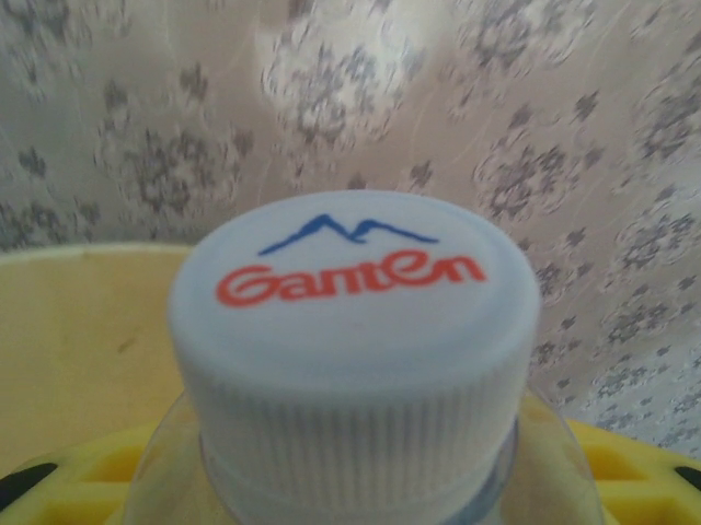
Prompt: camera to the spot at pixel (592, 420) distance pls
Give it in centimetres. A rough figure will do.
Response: Approx. 43 centimetres

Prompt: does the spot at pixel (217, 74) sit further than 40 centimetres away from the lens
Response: No

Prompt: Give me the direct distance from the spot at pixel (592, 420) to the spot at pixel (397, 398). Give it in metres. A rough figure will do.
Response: Approx. 0.47 metres

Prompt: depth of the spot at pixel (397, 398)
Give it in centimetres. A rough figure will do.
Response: Approx. 5 centimetres

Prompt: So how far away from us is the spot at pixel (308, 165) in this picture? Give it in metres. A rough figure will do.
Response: Approx. 0.21 metres

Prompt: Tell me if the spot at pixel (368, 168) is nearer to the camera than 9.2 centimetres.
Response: No

